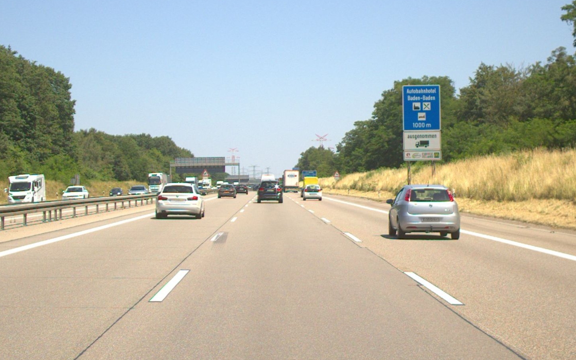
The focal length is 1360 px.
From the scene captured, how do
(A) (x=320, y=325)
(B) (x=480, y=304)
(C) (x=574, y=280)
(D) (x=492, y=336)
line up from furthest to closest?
(C) (x=574, y=280) > (B) (x=480, y=304) > (A) (x=320, y=325) > (D) (x=492, y=336)

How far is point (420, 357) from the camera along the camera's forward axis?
11889 millimetres

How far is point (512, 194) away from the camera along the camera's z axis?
71.8m

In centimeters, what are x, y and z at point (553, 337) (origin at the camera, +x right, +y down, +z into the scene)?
(265, 156, 1367)

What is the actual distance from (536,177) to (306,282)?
49.1 metres

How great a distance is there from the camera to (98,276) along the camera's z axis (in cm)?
2150

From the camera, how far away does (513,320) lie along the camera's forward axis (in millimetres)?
15253

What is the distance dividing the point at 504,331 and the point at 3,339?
16.7 ft

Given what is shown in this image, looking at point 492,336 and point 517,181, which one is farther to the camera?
point 517,181

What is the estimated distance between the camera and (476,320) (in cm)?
1524

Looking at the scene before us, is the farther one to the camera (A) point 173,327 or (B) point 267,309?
(B) point 267,309

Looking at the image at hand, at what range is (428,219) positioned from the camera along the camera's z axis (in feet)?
115

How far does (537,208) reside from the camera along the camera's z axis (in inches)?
2331

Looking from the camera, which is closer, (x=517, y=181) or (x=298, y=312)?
(x=298, y=312)

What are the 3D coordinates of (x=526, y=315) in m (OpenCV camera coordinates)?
(2.77, 1.56, 15.84)

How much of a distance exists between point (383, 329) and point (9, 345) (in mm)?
3902

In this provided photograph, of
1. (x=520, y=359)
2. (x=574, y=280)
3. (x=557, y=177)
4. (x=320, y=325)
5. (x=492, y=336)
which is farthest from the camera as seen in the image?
(x=557, y=177)

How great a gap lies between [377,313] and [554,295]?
3.96m

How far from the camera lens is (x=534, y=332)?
46.2 feet

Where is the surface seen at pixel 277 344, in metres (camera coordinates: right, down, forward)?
(-0.10, 1.53, 12.76)

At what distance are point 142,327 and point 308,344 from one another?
2134 millimetres

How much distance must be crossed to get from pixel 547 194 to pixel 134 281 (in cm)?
4359

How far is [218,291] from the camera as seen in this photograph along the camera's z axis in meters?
18.9
